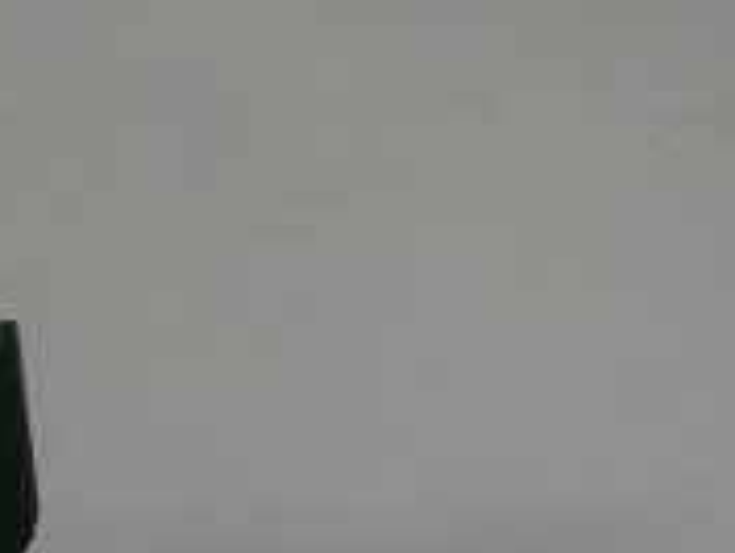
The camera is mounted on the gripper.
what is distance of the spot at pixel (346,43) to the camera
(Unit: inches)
14.0 inches

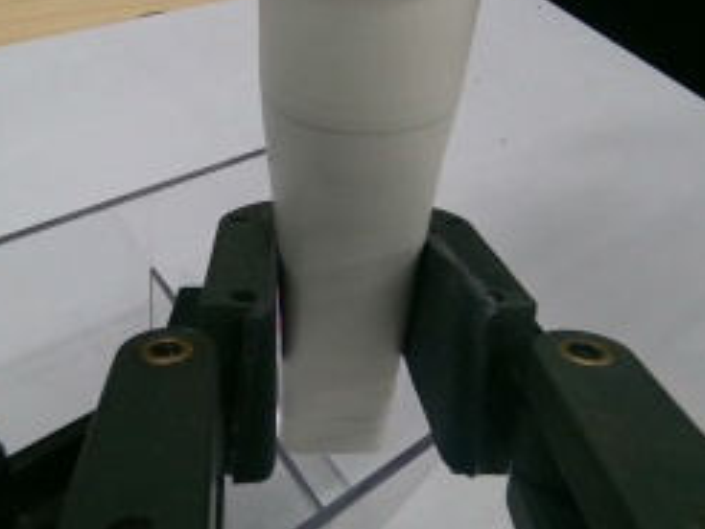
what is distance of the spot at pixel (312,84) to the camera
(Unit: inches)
2.8 inches

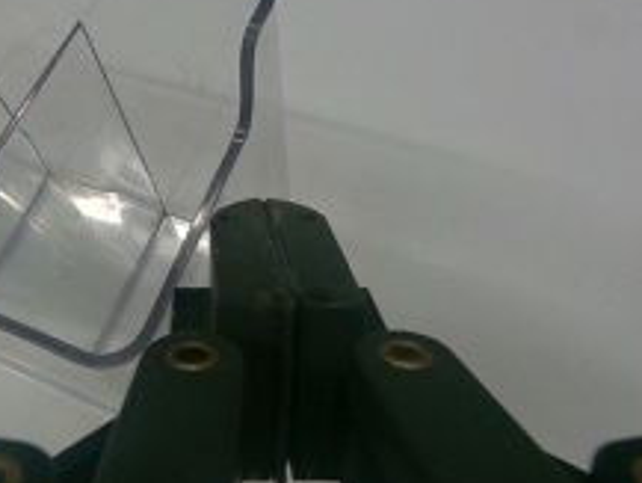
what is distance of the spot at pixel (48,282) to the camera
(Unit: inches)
7.1 inches

